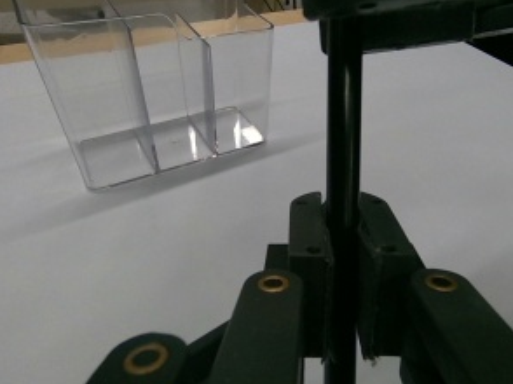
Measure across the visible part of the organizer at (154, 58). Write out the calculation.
Physical size: about 12.6 cm
Edges: (47, 91), (267, 91)
Size in the image = 267 - 47 = 220 px
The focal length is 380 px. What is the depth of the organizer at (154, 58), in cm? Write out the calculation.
Depth = focal length * physical size / size in the image = 380 * 12.6 / 220 = 21.8 cm
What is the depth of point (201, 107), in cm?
23.5
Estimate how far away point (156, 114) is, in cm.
22.2
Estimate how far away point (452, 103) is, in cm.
35.9
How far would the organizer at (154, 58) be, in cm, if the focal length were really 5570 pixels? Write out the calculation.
Depth = focal length * physical size / size in the image = 5570 * 12.6 / 220 = 319.0 cm
